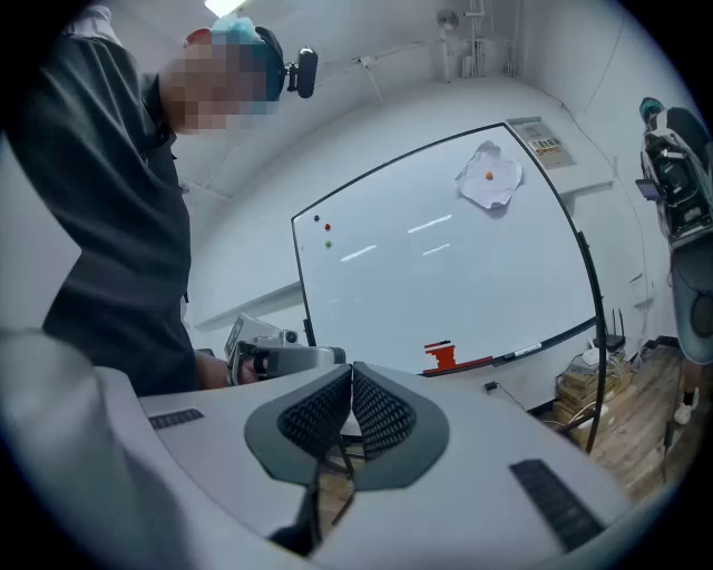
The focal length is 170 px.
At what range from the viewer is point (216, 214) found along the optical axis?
222.0cm

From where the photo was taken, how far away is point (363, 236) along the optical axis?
2.368 feet

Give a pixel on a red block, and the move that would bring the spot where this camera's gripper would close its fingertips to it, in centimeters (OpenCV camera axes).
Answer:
(440, 357), offset (31.3, 22.3, 44.8)

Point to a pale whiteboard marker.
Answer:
(521, 352)

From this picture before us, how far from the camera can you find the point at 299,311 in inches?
61.52

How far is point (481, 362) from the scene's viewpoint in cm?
48.5

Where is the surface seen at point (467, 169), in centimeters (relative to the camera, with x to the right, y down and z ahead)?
(43.8, -45.5, 52.6)

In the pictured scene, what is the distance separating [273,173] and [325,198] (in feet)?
5.144

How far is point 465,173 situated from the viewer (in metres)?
0.530

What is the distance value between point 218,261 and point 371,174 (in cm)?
255.4

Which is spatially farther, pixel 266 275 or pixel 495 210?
pixel 266 275

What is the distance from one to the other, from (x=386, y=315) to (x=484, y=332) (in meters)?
0.369

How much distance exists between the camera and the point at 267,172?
5.896ft

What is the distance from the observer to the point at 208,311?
7.118ft

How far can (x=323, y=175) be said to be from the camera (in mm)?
1424

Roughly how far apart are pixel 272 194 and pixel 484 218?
6.702ft

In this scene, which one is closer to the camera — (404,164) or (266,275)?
(404,164)

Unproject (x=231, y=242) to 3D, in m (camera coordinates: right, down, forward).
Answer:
(-1.754, -0.572, 1.976)

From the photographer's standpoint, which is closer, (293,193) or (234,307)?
(293,193)
